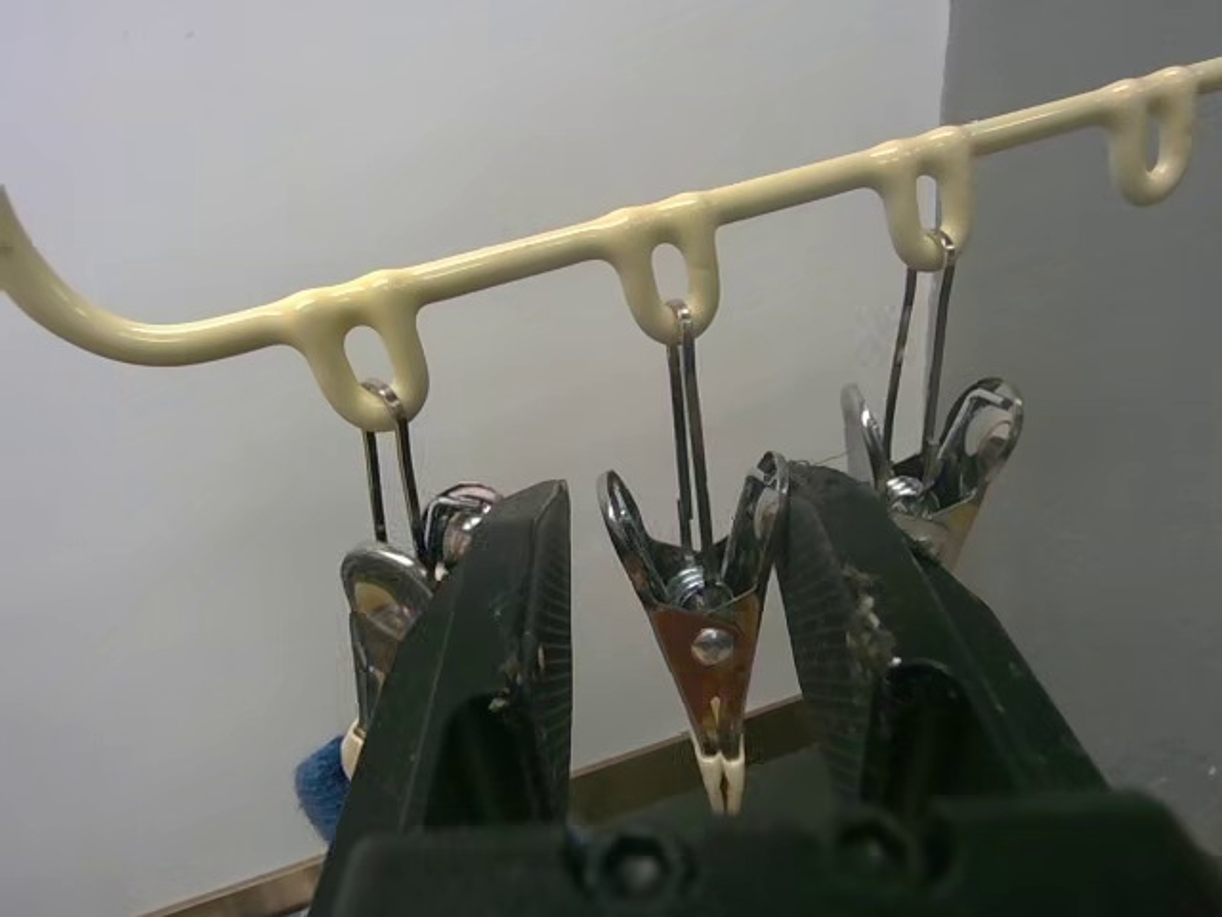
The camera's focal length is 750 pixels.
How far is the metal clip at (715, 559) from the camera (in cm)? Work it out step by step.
True size: about 2.3 cm
Endpoints: (614, 545), (771, 568)
Size in pixels = sqrt((771 - 614)^2 + (568 - 545)^2) = 159 px
Distance from the camera = focal length * true size / size in pixels = 750 * 2.3 / 159 = 10.8 cm
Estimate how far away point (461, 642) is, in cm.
7.0
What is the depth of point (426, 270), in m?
0.10
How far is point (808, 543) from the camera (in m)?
0.09
